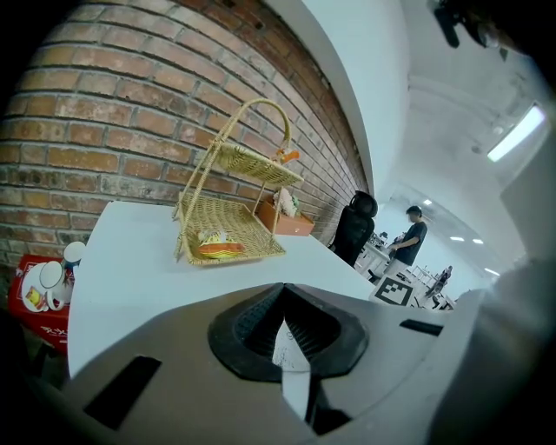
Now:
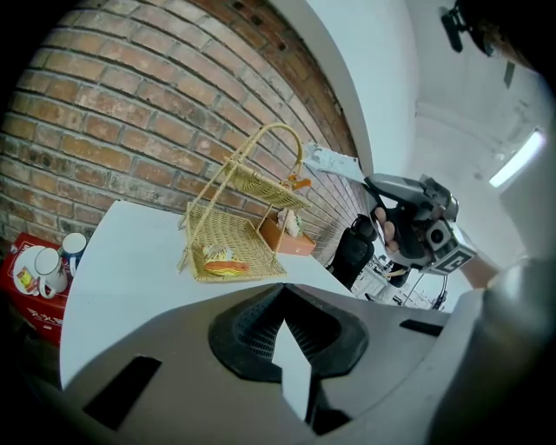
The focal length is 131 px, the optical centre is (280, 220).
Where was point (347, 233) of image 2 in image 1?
[346, 211]
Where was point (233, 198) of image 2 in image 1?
[225, 184]
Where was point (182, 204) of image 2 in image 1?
[174, 196]
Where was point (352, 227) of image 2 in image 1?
[350, 204]
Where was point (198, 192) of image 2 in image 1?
[187, 180]
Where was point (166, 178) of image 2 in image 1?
[155, 172]
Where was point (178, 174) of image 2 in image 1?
[166, 165]
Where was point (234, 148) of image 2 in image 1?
[218, 131]
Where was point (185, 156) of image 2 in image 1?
[171, 147]
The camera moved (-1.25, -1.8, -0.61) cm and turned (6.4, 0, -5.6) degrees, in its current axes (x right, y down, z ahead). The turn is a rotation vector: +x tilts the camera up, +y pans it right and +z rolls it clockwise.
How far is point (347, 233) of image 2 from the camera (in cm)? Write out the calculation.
Same point in image 1: (346, 211)
Lens distortion: small
Corrected for the turn = (346, 211) rotated by (-6.4, 0, 5.6) degrees = (346, 232)
Shift in x = 346 - 347 = -1 px, too small to triangulate
Depth ≈ 110.7 cm
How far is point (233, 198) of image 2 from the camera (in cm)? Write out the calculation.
Same point in image 1: (225, 184)
Lens distortion: small
Corrected for the turn = (225, 184) rotated by (-6.4, 0, 5.6) degrees = (229, 194)
Shift in x = 229 - 233 = -4 px, too small to triangulate
Depth ≈ 44.1 cm
